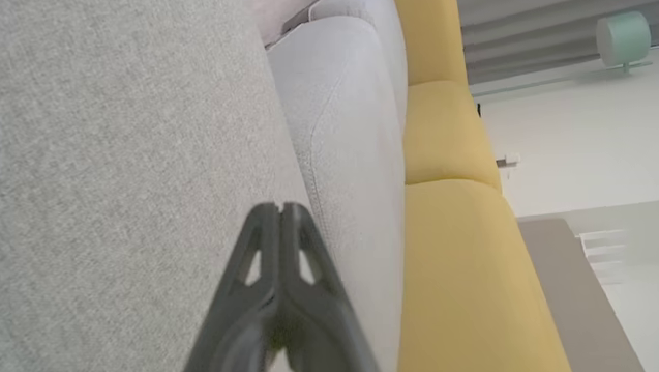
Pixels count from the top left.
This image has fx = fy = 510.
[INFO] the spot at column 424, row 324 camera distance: 3.7 ft
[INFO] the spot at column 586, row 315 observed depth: 4.9 ft
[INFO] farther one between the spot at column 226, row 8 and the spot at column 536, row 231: The spot at column 536, row 231
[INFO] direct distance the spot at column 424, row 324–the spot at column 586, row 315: 2.1 ft
